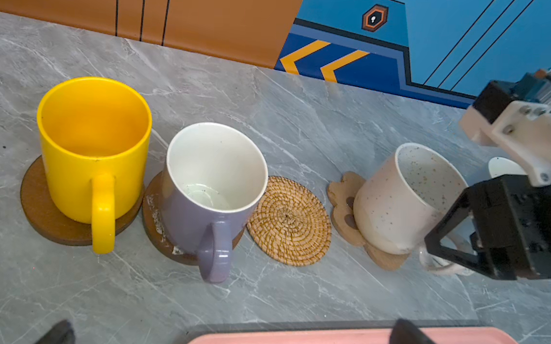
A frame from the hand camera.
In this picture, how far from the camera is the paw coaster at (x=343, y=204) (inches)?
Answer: approximately 16.8 in
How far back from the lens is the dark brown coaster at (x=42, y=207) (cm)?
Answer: approximately 26.9 cm
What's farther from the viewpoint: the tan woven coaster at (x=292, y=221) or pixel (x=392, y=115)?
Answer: pixel (x=392, y=115)
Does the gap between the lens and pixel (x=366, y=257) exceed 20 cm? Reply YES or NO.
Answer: YES
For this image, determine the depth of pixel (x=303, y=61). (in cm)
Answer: approximately 60.0 cm
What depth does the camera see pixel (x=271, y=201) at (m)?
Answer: approximately 0.387 m
